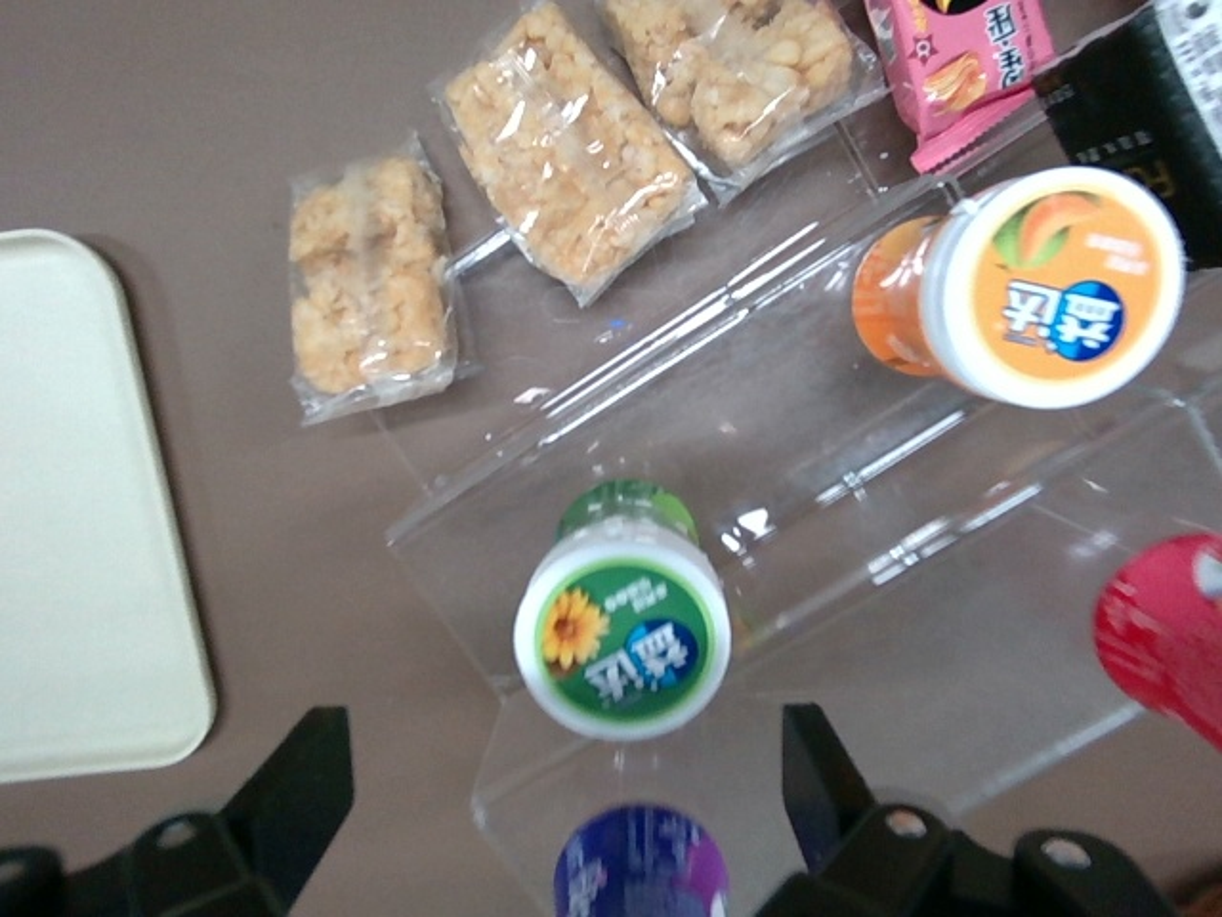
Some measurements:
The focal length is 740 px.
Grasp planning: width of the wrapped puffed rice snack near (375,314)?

Roughly 6.3 cm.

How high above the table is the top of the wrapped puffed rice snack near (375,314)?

It reaches 5.8 cm.

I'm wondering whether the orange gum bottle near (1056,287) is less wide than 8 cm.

yes

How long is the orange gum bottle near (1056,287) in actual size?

It measures roughly 9.0 cm.

